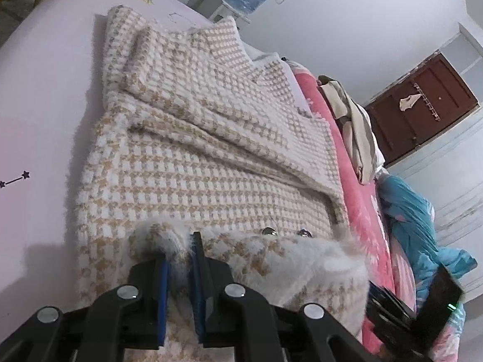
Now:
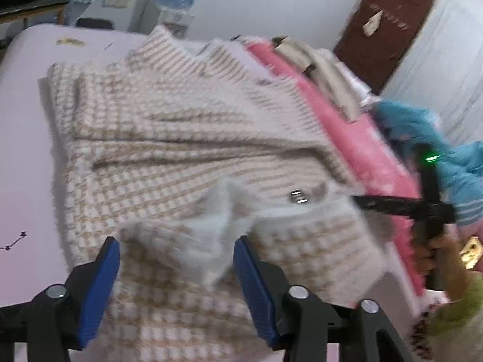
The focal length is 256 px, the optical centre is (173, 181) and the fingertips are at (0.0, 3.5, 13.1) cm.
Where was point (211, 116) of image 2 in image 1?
[256, 126]
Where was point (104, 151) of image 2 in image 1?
[149, 117]
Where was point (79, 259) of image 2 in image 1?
[84, 229]
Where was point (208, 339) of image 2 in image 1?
[193, 356]
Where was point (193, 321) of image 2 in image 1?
[184, 331]
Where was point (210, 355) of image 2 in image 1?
out of view
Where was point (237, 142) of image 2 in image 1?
[273, 163]
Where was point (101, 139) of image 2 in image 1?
[148, 103]
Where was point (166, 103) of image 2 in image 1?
[219, 95]
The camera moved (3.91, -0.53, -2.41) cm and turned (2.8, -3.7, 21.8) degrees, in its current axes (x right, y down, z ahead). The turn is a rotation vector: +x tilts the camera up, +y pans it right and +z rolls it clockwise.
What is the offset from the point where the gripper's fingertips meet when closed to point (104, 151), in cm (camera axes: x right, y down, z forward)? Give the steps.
Match in image 1: (149, 117)
Lens distortion: small
Without the rotation = (149, 117) rotated by (-2.8, 3.7, -21.8) degrees = (146, 140)
Parallax in x = 146 - 104 = 42 px
Pixels from centre = 146 - 173 = -27 px
Depth = (focal length × move right - pixels from centre × move ahead) / parallax = (256 × 3.91 - (-27) × (-2.41)) / 42 = (1000.96 - 65.07) / 42 = 935.89 / 42 = 22.3 cm
Right of the camera = (x - centre x) × depth / focal length = (104 - 173) × 22.3 / 256 = -6.0 cm
Down from the camera = (y - centre y) × depth / focal length = (151 - 181) × 22.3 / 256 = -2.6 cm
Offset = (right, down, depth) - fingertips = (-6.0, -2.6, 22.3) - (0.0, 3.5, 13.1) = (-6.0, -6.1, 9.2) cm
Between the fingers? no
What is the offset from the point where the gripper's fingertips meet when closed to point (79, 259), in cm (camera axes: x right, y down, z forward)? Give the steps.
Match in image 1: (84, 229)
Lens distortion: too large to triangulate
Depth ≈ 16.8 cm
Right of the camera ≈ -6.7 cm
Down from the camera ≈ 5.6 cm
Offset = (right, down, depth) - fingertips = (-6.7, 5.6, 16.8) - (0.0, 3.5, 13.1) = (-6.7, 2.1, 3.7) cm
Between the fingers? no
